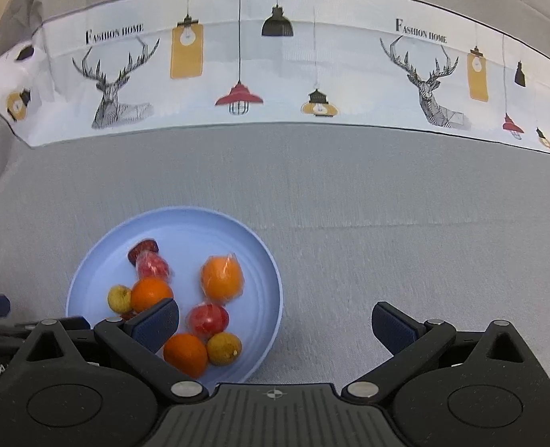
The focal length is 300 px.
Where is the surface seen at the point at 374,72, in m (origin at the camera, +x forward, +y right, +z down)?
(0.500, 0.190, -0.290)

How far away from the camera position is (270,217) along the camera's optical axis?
1.088ft

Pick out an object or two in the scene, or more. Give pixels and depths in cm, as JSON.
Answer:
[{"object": "light blue plate", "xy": [254, 252], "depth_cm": 27.8}]

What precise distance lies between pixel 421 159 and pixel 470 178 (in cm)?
8.8

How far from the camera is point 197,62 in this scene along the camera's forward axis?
482 mm

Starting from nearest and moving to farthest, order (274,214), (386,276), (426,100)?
(386,276) → (274,214) → (426,100)

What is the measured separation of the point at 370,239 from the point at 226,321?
0.177 meters

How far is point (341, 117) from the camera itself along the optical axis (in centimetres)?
47.3

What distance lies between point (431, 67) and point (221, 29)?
0.425m

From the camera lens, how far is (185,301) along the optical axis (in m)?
0.256

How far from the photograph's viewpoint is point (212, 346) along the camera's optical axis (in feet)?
0.691

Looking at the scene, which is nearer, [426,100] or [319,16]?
[319,16]

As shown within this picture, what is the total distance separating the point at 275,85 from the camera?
1.625ft

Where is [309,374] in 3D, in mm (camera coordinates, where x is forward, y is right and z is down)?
(220, 28, 123)

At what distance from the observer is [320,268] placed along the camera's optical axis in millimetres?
289

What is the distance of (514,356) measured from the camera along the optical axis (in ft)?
0.193

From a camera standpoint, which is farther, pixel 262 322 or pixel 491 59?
pixel 491 59

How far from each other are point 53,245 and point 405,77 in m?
0.654
